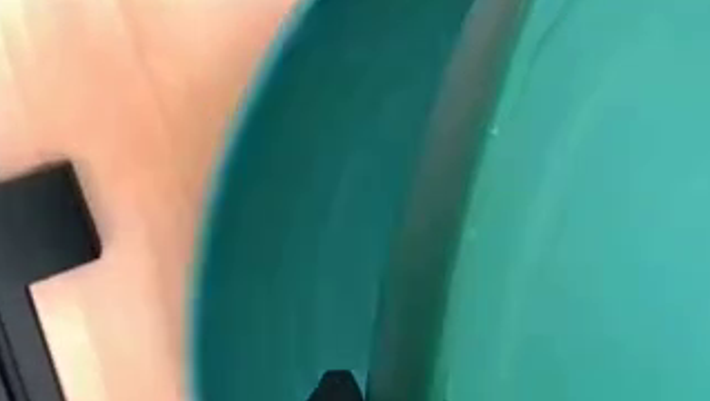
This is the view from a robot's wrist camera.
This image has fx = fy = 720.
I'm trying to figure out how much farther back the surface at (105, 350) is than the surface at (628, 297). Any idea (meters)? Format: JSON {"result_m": 0.041}
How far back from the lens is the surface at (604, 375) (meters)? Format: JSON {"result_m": 0.141}
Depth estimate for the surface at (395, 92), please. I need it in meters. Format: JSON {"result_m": 0.187}
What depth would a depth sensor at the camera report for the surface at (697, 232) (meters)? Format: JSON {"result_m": 0.150}
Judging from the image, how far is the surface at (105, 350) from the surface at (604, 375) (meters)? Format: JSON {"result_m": 0.121}
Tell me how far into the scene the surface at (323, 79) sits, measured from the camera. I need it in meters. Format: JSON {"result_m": 0.180}
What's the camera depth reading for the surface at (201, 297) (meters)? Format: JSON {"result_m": 0.181}
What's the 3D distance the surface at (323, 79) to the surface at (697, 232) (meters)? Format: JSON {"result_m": 0.090}
